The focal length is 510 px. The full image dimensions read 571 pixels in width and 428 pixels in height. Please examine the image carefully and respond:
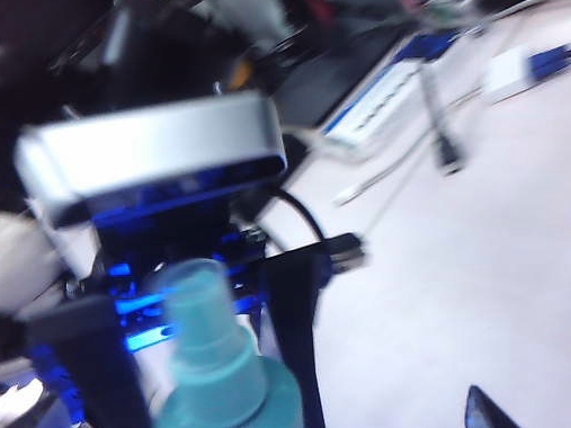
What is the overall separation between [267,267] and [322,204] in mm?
330

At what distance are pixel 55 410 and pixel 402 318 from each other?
301 mm

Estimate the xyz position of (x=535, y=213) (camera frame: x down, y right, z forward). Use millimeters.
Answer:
(0, 175, 351)

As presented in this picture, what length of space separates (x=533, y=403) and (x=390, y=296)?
13.7cm

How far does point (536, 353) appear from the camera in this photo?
287 millimetres

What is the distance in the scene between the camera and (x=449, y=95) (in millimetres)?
501

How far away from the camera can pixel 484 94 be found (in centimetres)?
46.2

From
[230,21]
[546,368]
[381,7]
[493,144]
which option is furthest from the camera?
[230,21]

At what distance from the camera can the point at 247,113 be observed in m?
0.16

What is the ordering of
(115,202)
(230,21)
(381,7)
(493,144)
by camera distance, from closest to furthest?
1. (115,202)
2. (493,144)
3. (381,7)
4. (230,21)

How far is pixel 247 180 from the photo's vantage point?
6.55 inches

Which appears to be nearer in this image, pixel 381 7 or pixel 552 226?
pixel 552 226

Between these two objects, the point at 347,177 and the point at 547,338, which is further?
the point at 347,177

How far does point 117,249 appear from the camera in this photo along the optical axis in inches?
7.54

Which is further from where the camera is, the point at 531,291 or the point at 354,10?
the point at 354,10

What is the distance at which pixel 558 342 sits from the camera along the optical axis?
0.28 m

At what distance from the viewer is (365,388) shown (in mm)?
350

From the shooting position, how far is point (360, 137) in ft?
1.67

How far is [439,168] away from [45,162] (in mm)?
372

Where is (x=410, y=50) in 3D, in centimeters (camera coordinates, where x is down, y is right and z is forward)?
(-18.4, 14.0, 56.4)

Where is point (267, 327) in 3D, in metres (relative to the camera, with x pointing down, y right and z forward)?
(0.042, -0.007, 0.193)

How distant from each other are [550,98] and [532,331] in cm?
22.1

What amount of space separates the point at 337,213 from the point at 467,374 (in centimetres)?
22.3
